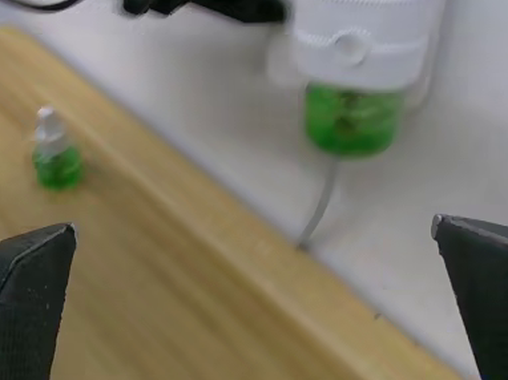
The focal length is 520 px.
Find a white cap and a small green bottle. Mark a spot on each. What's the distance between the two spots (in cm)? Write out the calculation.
White cap: pixel (51, 137), depth ≈ 46.7 cm
Small green bottle: pixel (57, 162), depth ≈ 48.0 cm
Offset in the image plane ≈ 2.2 cm
Depth offset = 48.0 − 46.7 = 1.3 cm
Distance = √(offset in the image plane² + depth offset²) = √(2.2² + 1.3²) = 2.6 cm
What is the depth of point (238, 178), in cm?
50.4
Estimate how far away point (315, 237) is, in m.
0.456
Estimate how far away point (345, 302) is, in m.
0.414
